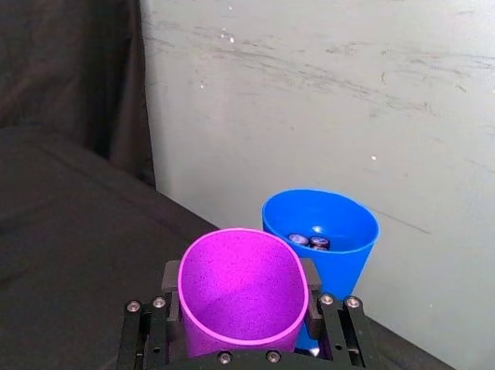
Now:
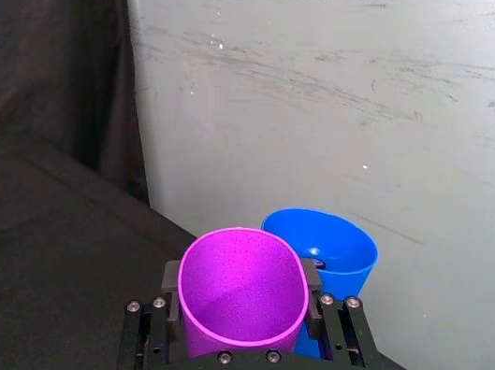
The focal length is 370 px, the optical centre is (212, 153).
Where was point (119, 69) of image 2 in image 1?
[130, 63]
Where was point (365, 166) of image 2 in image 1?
[373, 157]
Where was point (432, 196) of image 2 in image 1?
[440, 186]
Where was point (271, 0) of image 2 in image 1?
out of view
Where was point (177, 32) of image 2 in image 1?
[188, 26]
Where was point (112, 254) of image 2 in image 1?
[128, 237]
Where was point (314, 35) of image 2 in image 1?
[325, 28]
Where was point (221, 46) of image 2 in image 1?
[232, 40]
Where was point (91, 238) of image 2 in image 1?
[106, 222]
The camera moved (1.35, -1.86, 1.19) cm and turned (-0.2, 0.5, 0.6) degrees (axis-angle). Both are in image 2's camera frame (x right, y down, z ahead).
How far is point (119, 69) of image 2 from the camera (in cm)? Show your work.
Same point in image 1: (130, 63)
Lens distortion: small
Without the rotation = (130, 63) rotated by (0.2, -0.5, -0.6) degrees = (126, 62)
Parallax in x = 126 - 119 = 7 px, too small to triangulate
Depth: about 88.0 cm
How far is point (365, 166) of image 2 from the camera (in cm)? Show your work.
Same point in image 1: (373, 157)
Lens distortion: small
Without the rotation = (373, 157) rotated by (0.2, -0.5, -0.6) degrees = (369, 154)
Parallax in y = 154 - 166 = -12 px
Pixels from centre = 154 - 153 = 1 px
Depth = (focal length * move down - pixels from centre * move ahead) / parallax = (370 * (-1.86) - 1 * 1.19) / (-12) = (-688.2 - 1.19) / (-12) = -689.39 / (-12) = 57.4 cm
